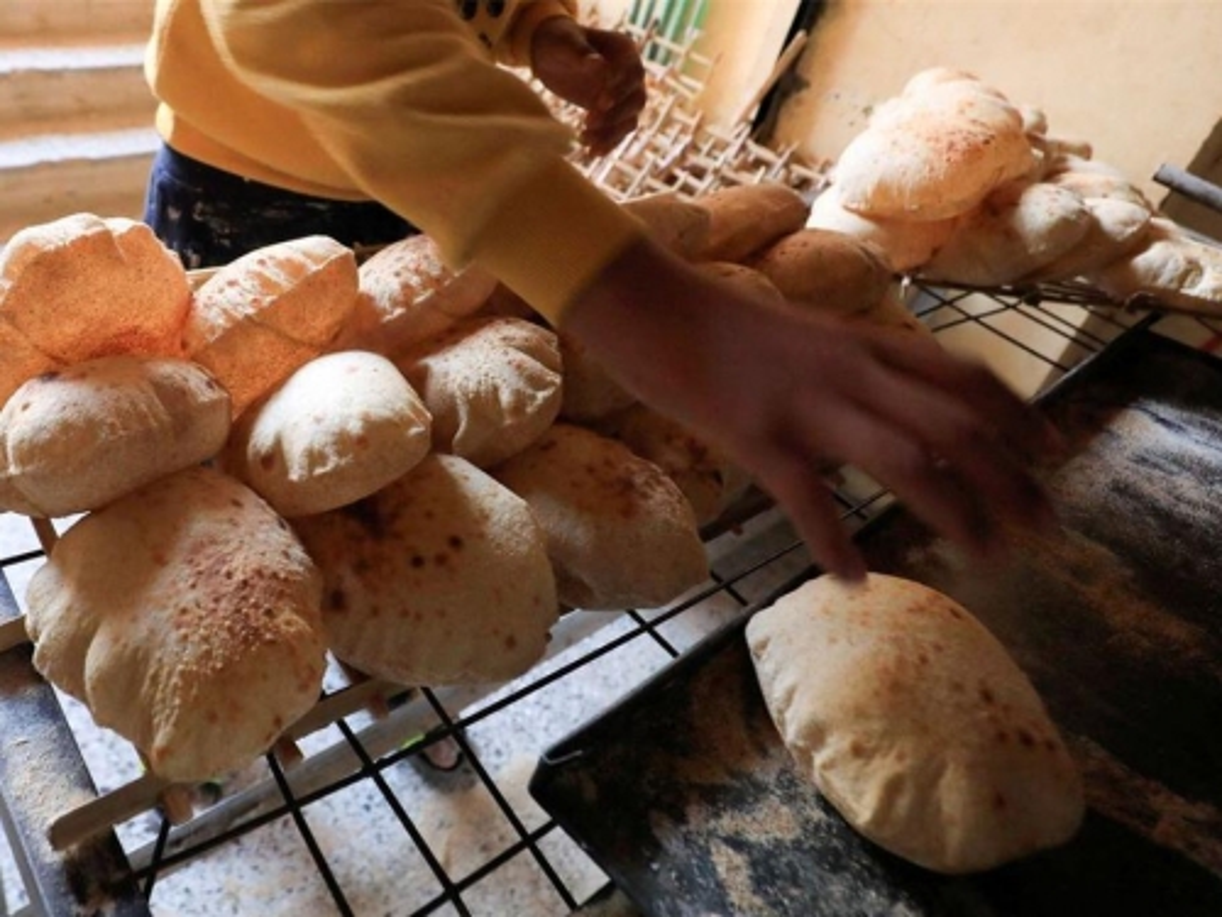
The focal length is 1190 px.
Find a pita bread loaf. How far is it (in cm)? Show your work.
Position in the image: (915, 722)
Edges: (775, 602), (1057, 844)
Apparent size = √((1057 − 775)² + (844 − 602)²) = 372 px
Actual size ≈ 16.0 cm
Distance = focal length × actual size ÷ apparent size = 1190 × 16.0 ÷ 372 = 51.2 cm
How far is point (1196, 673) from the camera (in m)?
0.64
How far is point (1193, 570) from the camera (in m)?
0.72
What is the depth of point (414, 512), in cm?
49.5
